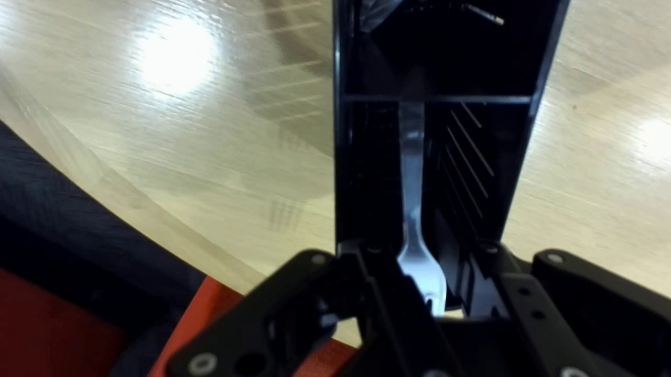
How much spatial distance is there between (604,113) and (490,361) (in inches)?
8.07

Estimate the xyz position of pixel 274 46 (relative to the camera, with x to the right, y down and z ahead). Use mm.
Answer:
(-34, -75, 201)

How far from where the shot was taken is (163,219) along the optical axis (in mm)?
266

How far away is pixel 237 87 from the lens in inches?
8.41

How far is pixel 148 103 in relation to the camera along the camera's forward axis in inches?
8.64

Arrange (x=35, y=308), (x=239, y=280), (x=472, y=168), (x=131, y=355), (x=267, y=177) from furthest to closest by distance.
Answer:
1. (x=131, y=355)
2. (x=35, y=308)
3. (x=239, y=280)
4. (x=267, y=177)
5. (x=472, y=168)

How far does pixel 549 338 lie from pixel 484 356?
0.014m

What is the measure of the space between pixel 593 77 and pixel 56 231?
1.127 m

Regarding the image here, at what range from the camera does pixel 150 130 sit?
0.751ft

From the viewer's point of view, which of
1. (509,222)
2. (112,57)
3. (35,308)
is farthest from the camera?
(35,308)

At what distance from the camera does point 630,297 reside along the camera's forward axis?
0.330 ft

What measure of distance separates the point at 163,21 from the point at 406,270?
17.1cm

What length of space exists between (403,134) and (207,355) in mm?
110

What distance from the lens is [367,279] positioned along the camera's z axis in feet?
0.335

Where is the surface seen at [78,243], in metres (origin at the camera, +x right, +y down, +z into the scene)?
(-0.654, 0.135, 0.970)

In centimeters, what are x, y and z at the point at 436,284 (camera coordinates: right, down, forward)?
(4.0, 3.8, 15.6)

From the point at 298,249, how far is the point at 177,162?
0.102 m

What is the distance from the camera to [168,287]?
1.060m

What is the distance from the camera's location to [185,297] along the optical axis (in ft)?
3.569

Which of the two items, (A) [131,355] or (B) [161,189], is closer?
(B) [161,189]

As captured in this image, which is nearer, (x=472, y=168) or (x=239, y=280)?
(x=472, y=168)

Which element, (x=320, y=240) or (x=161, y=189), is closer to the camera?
(x=161, y=189)

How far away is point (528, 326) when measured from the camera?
8.4 cm
